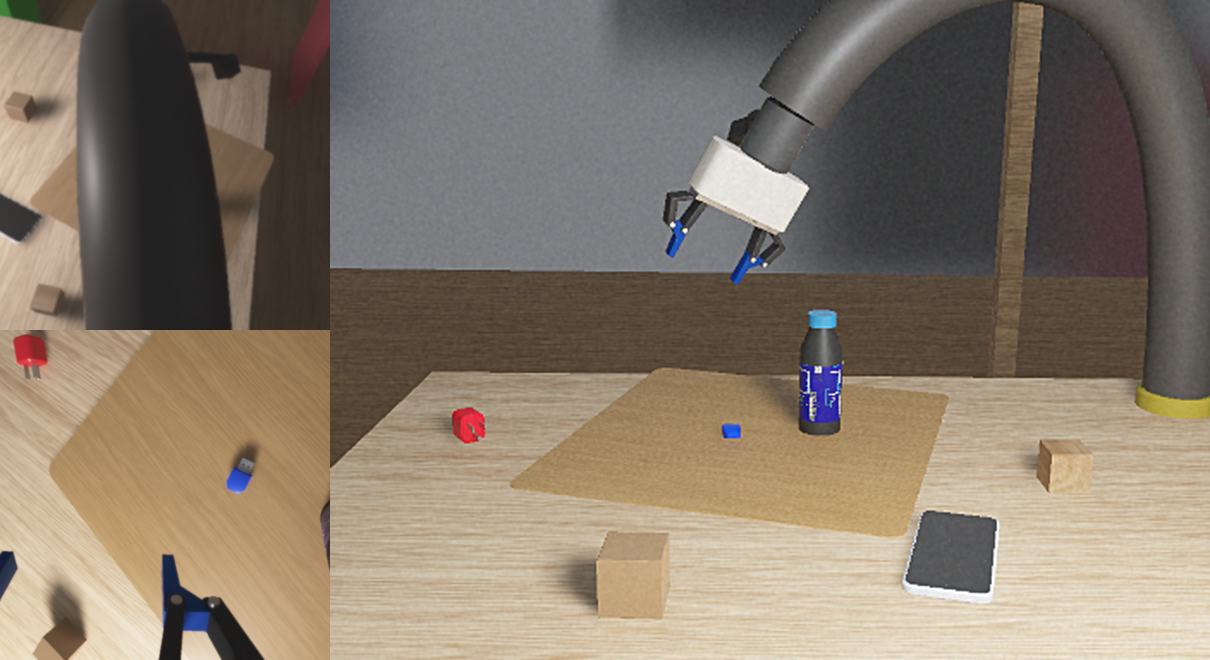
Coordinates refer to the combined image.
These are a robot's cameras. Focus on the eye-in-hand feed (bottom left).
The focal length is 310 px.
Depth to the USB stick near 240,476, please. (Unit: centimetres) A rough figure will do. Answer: 29 centimetres
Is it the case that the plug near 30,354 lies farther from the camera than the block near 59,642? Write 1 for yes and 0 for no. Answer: 0
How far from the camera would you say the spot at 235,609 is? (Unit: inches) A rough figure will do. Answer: 13 inches
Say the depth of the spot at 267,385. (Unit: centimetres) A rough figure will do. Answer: 28 centimetres
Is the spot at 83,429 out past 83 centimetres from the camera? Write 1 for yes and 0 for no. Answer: 0
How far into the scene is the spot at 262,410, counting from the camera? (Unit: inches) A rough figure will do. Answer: 11 inches
